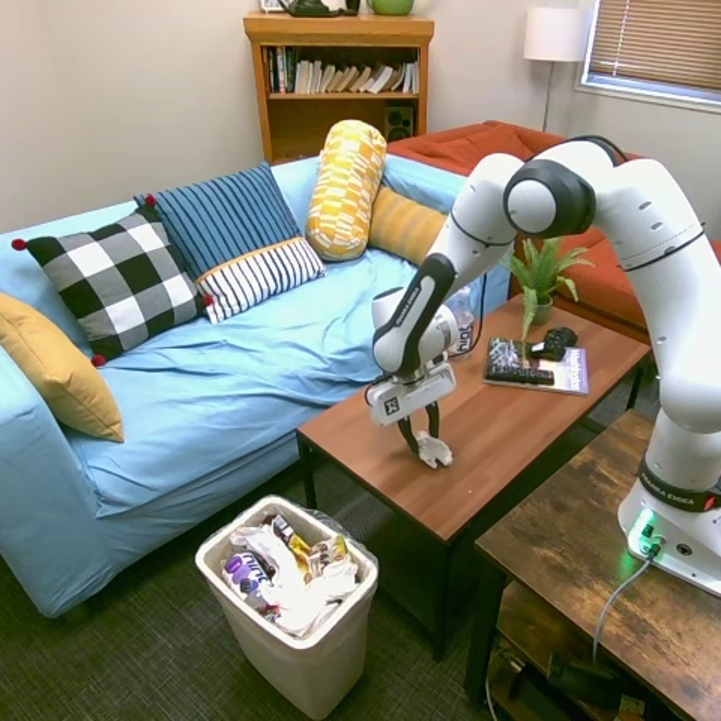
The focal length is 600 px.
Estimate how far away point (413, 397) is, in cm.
121.9
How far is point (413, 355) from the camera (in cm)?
102.3
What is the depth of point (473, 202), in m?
0.89
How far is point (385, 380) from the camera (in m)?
1.19
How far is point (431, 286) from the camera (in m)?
0.95
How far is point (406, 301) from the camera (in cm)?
99.0
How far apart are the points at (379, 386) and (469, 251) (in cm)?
37.3
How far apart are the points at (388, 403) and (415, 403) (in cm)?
6.3
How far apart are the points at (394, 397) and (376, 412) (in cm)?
4.8
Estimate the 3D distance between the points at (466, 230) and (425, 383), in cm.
40.5
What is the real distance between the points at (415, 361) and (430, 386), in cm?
21.5
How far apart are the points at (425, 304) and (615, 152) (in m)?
0.35
